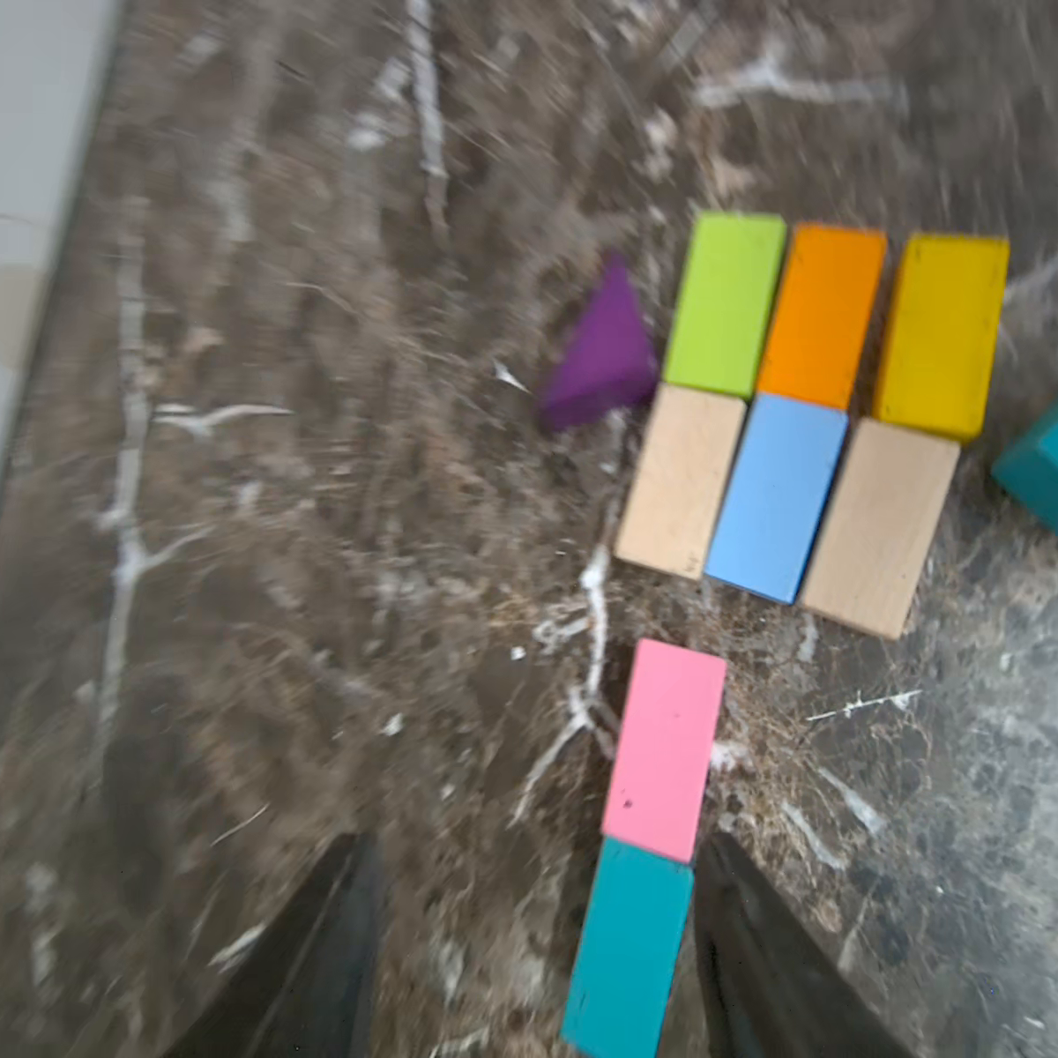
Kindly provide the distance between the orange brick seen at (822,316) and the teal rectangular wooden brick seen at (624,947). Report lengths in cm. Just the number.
20.3

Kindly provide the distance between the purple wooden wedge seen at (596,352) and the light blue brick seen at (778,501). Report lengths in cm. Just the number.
7.6

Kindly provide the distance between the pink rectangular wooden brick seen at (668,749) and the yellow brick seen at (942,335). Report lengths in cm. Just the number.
15.2

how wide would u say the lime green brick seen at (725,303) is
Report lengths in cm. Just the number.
3.2

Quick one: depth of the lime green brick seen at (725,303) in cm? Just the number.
20.7

